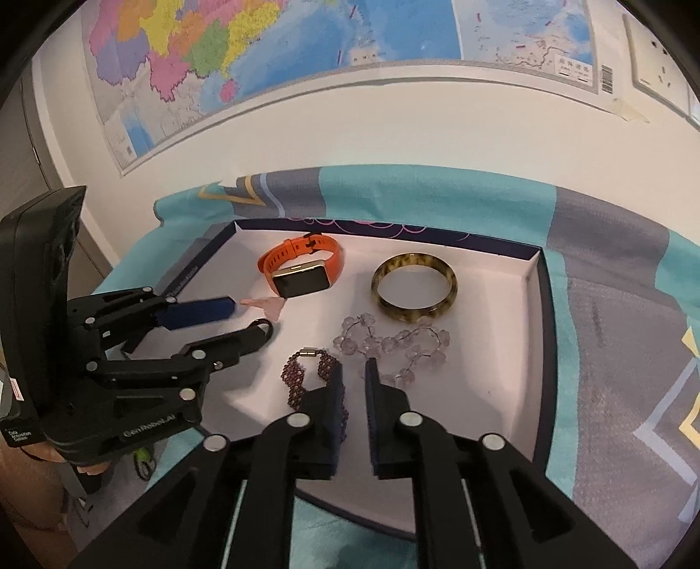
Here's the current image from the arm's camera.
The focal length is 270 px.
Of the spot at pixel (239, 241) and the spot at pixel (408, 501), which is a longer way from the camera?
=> The spot at pixel (239, 241)
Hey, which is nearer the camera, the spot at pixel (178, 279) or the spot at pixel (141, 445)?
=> The spot at pixel (141, 445)
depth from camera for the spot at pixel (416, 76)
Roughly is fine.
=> 7 in
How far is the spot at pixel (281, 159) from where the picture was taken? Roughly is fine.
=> 12 in
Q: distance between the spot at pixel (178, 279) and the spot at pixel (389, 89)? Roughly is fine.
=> 11 in
